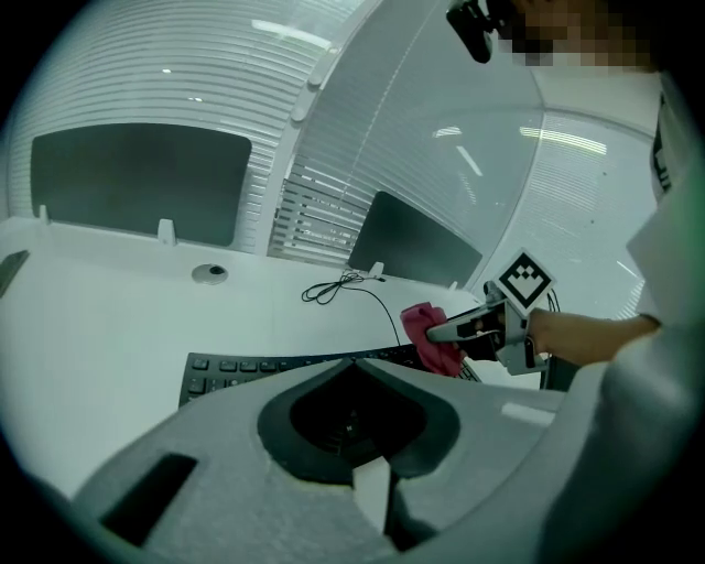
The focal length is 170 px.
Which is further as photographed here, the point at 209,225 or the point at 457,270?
the point at 457,270

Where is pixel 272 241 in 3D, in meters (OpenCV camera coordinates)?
(-0.207, -0.098, 0.397)

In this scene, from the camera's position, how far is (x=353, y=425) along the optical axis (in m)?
0.144

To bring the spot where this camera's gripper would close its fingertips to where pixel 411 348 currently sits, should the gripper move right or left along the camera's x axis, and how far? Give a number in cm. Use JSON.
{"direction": "right", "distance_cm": 9.3}

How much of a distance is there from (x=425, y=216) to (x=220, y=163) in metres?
0.566

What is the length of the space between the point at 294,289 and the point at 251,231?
191mm

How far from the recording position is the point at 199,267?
0.251 meters

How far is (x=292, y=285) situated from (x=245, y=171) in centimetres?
25.8

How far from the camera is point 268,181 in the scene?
312 mm

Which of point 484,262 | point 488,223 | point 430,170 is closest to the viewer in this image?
point 430,170

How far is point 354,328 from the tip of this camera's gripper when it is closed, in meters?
0.189

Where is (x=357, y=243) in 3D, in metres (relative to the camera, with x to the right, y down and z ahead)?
(0.012, -0.102, 0.465)

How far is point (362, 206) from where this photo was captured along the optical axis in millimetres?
449

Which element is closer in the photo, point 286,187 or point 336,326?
point 336,326

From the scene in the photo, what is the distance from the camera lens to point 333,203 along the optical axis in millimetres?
414

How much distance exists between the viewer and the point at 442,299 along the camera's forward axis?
2.090ft

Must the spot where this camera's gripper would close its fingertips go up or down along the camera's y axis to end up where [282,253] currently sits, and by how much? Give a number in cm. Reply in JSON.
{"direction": "up", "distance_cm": 12.3}

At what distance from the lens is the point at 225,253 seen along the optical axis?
0.332 metres

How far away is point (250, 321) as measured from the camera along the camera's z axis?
218 mm

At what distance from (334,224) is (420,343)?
360 millimetres

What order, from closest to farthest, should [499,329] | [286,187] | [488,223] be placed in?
1. [499,329]
2. [286,187]
3. [488,223]

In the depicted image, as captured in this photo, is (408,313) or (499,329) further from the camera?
(408,313)

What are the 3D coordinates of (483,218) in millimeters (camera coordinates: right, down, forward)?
(670, -317, 705)

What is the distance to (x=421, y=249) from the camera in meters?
0.577

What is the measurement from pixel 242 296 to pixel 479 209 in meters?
0.972

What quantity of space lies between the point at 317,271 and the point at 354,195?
23.1 cm

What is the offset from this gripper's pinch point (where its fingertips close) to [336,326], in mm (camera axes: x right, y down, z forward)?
(-37, 29, 175)
